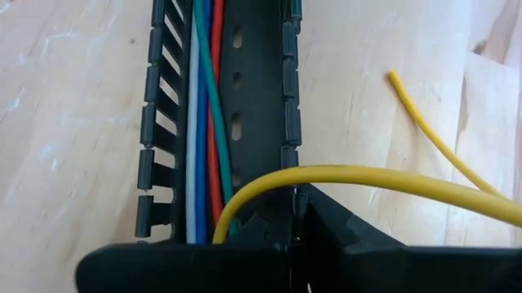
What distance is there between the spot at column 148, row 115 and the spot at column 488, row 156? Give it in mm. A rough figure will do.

202

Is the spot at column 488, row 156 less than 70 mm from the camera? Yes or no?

No

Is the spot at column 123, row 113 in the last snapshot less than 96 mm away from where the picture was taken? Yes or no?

No

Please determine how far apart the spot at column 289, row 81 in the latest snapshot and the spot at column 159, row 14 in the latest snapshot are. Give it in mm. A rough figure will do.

65

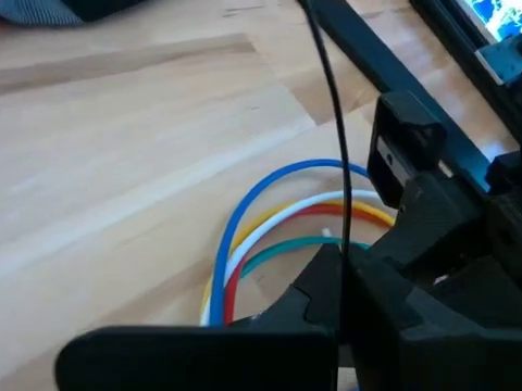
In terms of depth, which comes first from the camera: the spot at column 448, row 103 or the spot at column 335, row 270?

spot at column 335, row 270

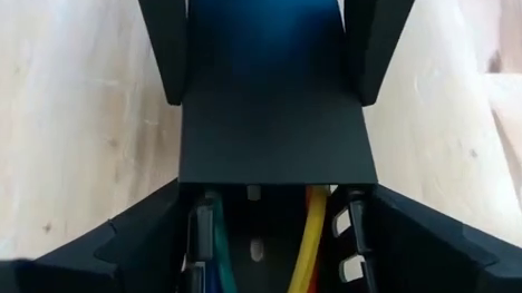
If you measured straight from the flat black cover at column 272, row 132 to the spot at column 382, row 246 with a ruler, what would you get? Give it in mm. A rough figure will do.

38

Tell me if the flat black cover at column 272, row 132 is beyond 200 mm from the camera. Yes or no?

No

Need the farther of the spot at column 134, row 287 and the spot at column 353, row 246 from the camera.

spot at column 353, row 246

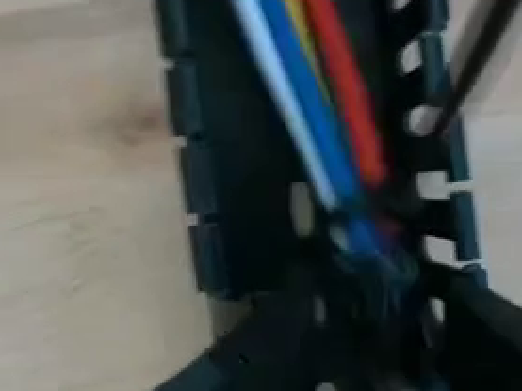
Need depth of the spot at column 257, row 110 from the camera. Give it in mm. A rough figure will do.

121

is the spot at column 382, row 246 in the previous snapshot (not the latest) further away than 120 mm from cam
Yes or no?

No

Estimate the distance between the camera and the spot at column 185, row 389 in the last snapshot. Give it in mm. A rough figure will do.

65

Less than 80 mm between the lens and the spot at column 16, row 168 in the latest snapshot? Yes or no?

No

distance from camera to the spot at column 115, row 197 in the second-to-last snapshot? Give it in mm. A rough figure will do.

143

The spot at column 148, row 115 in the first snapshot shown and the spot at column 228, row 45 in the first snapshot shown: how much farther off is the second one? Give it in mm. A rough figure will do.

38

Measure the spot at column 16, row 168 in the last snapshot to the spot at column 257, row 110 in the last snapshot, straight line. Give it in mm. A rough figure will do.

63

